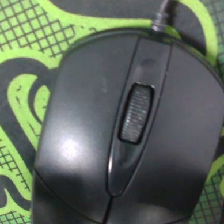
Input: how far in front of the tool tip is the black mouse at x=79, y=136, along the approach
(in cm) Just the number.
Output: 0.7
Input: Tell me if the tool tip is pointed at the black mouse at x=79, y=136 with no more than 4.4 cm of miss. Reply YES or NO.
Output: YES.
